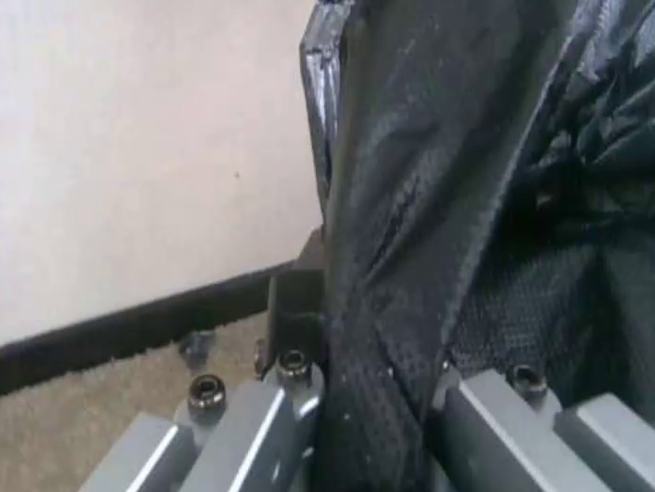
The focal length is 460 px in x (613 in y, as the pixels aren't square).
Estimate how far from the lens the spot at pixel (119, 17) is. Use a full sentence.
The distance between the lens and the spot at pixel (119, 17) is 0.348 m.
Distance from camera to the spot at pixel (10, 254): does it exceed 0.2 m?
yes
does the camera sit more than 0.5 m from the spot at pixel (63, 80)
no
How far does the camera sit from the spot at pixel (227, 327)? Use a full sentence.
From where the picture was taken, the spot at pixel (227, 327) is about 0.589 m away.
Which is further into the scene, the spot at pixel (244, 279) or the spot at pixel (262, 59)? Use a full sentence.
Of the spot at pixel (244, 279) and the spot at pixel (262, 59), the one with the larger depth is the spot at pixel (244, 279).
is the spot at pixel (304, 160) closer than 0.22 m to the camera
no
